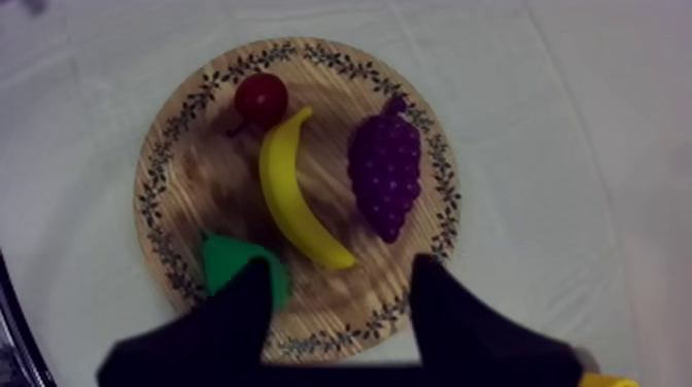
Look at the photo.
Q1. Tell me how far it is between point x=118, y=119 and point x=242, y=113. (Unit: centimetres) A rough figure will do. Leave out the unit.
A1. 12

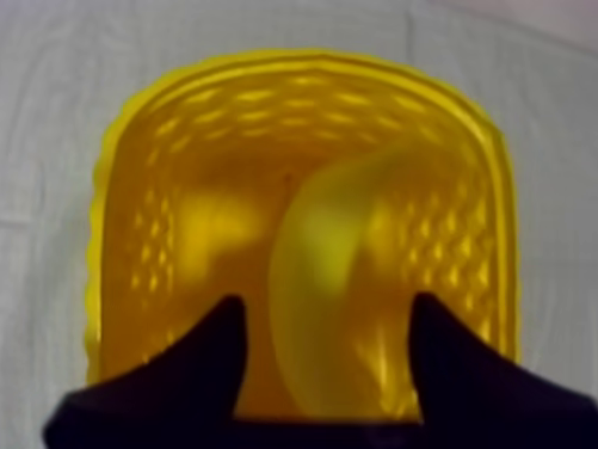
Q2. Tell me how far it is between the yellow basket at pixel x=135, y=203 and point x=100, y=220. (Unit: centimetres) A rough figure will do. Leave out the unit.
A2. 3

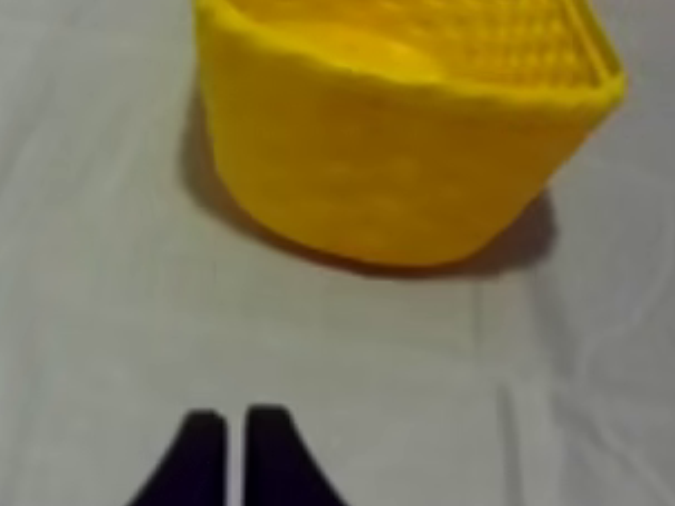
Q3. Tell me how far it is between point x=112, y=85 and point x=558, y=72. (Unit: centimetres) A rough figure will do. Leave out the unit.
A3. 22

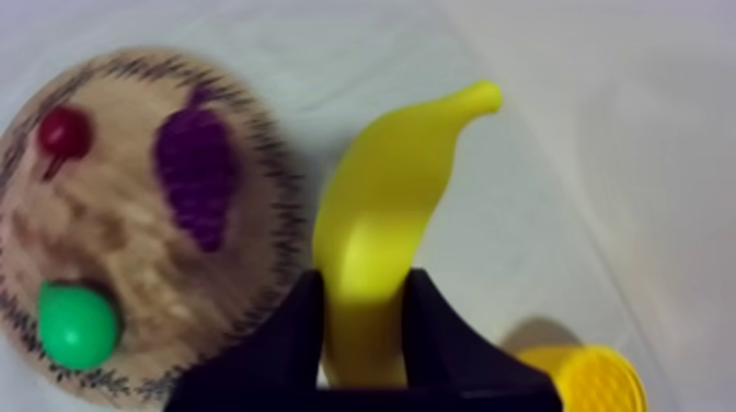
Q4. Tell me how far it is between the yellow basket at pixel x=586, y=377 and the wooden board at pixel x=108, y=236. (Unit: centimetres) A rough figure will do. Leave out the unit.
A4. 48

